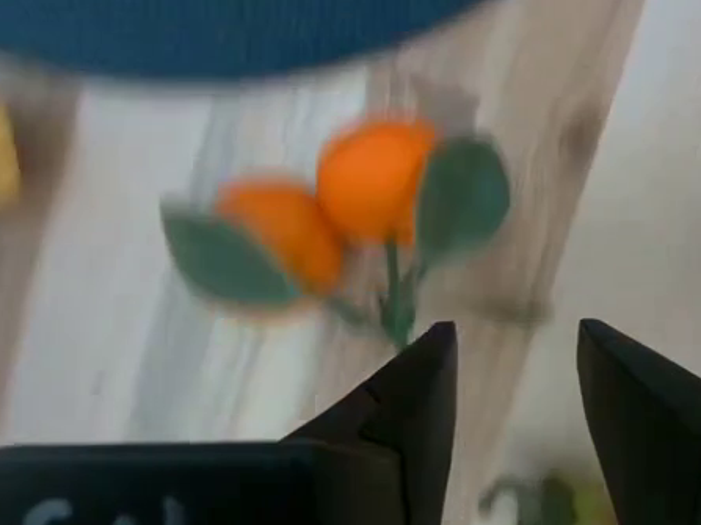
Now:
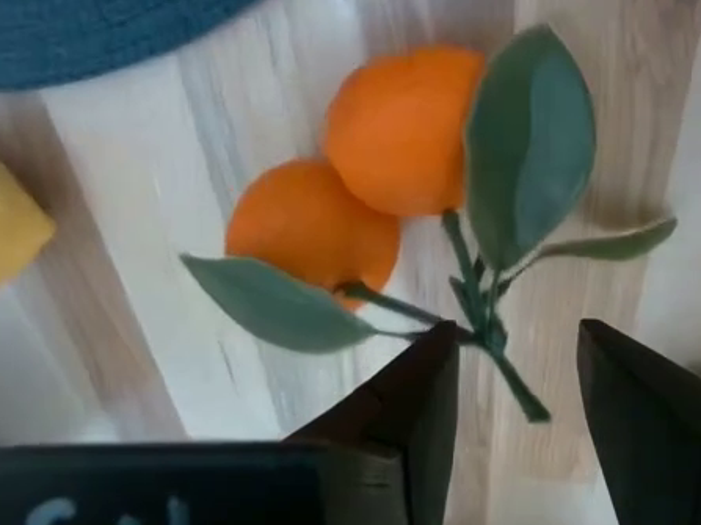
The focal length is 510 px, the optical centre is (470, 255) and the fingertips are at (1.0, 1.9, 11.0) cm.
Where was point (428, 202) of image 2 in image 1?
[380, 226]
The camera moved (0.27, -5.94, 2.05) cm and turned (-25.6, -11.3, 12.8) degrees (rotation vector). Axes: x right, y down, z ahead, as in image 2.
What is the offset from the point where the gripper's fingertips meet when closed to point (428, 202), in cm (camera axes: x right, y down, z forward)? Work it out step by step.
Match in image 1: (380, 226)
Lens distortion: small
With the camera's turn undone = (380, 226) rotated by (25.6, 11.3, -12.8) degrees = (445, -9)
Shift in y = -9 - 202 = -211 px
Pixels from centre = -9 - 255 = -264 px
Depth = (focal length * move down - pixels from centre * move ahead) / shift = (510 * (-5.94) - (-264) * 2.05) / (-211) = (-3029.4 - (-541.2)) / (-211) = -2488.2 / (-211) = 11.8 cm
Right of the camera = (x - centre x) * depth / focal length = (428 - 470) * 11.8 / 510 = -1.0 cm
Down from the camera = (y - centre y) * depth / focal length = (202 - 255) * 11.8 / 510 = -1.2 cm
Offset = (right, down, depth) - fingertips = (-1.0, -1.2, 11.8) - (1.0, 1.9, 11.0) = (-2.0, -3.1, 0.8) cm
Between the fingers? no
